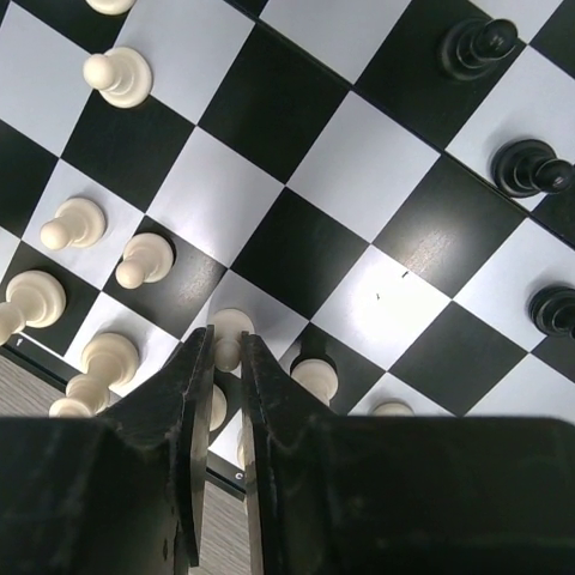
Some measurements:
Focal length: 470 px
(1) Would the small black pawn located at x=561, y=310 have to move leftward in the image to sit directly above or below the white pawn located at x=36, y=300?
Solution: yes
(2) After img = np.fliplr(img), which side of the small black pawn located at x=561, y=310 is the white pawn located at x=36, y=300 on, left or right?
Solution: right
